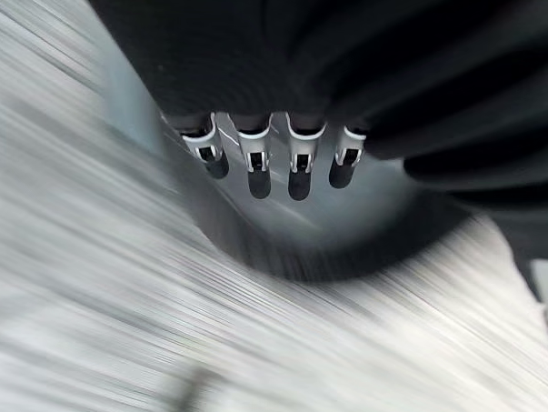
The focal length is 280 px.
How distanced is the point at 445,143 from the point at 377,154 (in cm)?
1.9

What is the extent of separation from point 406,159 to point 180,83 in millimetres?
60

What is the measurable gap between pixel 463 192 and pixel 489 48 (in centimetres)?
4.7

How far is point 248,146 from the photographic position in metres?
0.169

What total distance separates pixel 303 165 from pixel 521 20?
0.137 m

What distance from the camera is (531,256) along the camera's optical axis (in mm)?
148

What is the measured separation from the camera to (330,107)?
0.067m

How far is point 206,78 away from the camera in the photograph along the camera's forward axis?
65 mm

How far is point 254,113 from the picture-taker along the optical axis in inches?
2.97

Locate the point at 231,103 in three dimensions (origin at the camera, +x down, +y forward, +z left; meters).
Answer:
(-0.025, 0.073, 0.010)

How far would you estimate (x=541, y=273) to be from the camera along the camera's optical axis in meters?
0.163

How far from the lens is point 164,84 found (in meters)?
0.069

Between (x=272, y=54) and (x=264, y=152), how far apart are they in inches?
4.86

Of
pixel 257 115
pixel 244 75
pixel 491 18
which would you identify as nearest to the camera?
pixel 491 18

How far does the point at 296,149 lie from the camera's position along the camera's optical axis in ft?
0.524

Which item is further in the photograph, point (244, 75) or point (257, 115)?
point (257, 115)

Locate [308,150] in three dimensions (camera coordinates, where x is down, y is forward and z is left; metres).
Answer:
(-0.033, 0.175, -0.021)

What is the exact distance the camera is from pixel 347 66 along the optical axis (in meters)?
0.056

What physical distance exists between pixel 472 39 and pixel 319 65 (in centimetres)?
2.5

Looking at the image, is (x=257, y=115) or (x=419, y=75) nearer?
(x=419, y=75)

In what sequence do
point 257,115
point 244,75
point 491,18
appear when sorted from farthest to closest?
point 257,115, point 244,75, point 491,18

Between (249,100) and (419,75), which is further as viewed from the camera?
(249,100)

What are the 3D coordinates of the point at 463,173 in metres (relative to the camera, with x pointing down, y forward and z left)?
(-0.007, 0.064, -0.043)
